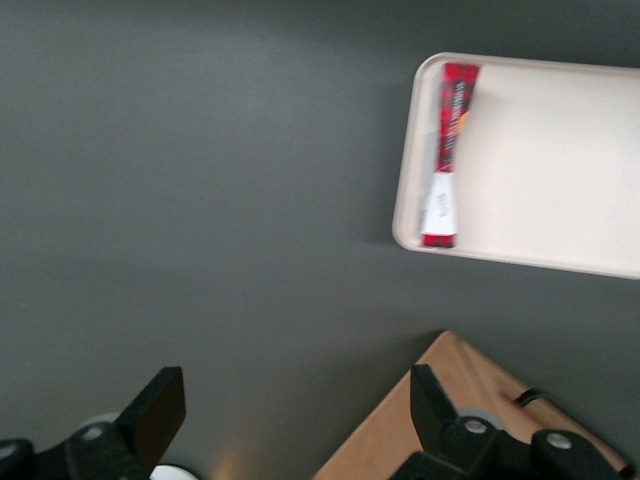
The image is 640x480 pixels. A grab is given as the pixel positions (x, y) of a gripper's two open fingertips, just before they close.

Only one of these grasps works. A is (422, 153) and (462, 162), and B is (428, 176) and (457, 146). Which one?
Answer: A

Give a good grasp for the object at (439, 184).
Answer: [[425, 163], [459, 164]]

